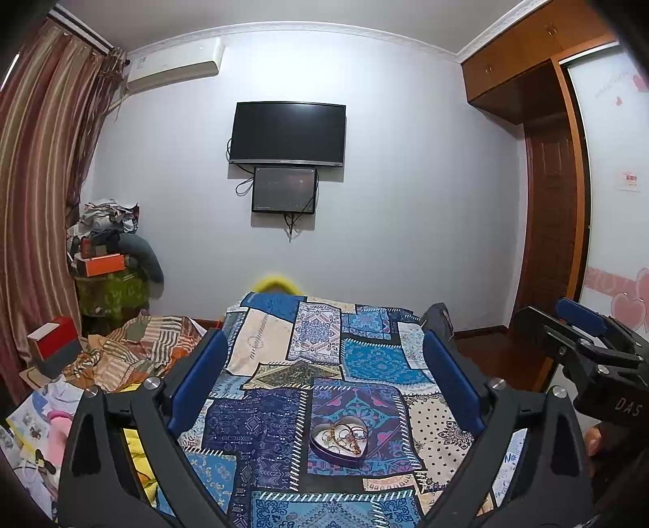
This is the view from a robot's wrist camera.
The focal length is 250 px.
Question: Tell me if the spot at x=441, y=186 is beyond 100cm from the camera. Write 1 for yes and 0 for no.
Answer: 1

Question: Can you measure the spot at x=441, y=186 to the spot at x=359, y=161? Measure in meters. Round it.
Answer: Approx. 0.65m

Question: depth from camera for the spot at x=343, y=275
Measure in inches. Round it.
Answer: Approx. 67in

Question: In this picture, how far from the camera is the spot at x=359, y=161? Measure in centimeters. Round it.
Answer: Approx. 157cm

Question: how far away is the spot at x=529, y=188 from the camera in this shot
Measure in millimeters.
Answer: Approx. 1605mm

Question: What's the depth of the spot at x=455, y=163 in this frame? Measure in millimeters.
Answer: Approx. 1627mm

